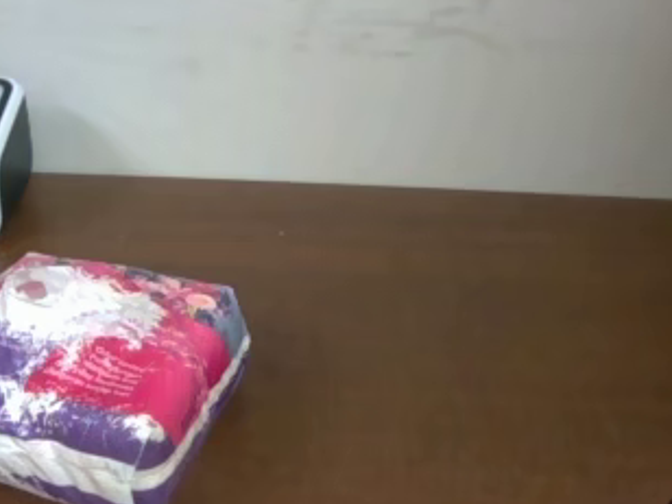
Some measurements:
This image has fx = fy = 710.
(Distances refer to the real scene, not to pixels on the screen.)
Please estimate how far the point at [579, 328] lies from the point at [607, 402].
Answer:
Best guess: 72 mm.
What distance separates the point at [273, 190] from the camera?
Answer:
609 mm.
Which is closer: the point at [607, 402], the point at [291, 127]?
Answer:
Pretty sure it's the point at [607, 402].
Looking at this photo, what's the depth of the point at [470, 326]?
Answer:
The camera is 446 mm from the point at [470, 326].
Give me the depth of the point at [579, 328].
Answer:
Close to 454 mm.
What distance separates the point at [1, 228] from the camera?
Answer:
513 mm.
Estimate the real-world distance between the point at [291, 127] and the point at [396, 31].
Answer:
Somewhere around 115 mm.
